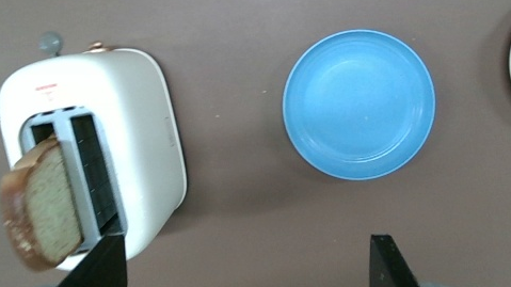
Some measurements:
Sliding the blue plate located at (358, 104) over to the bread slice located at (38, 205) would move it in the image in this vertical direction: down.
Direction to move the gripper sideways, away from the bread slice: right.
Since the bread slice won't move, the blue plate located at (358, 104) must go to the left in the image to meet it.
the depth move for the blue plate located at (358, 104) to reach the bread slice, relative to the camera, is closer
